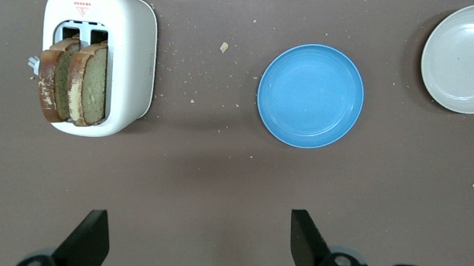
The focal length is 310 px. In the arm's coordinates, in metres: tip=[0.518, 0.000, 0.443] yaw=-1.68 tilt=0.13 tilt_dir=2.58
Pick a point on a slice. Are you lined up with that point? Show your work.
Slice: pixel (55, 58)
Going straight down, the gripper lands at: (227, 84)
Offset right in the picture ≈ -0.207 m
Offset up in the picture ≈ 0.070 m
Picture right, in the arm's axes = (cos(yaw), sin(yaw)) = (cos(-1.68), sin(-1.68)) = (-0.109, -0.994)
Picture up, in the arm's axes = (-sin(yaw), cos(yaw)) = (0.994, -0.109)
Move = offset right * picture right + offset up * picture up = -0.207 * (-0.109, -0.994) + 0.070 * (0.994, -0.109) = (0.092, 0.198) m
Target = tip + move = (0.518, 0.000) + (0.092, 0.198) = (0.610, 0.198) m
Distance to move = sqrt(0.092^2 + 0.198^2) = 0.218 m
Lined up (within 0.02 m)? 0.218 >= 0.02, so no
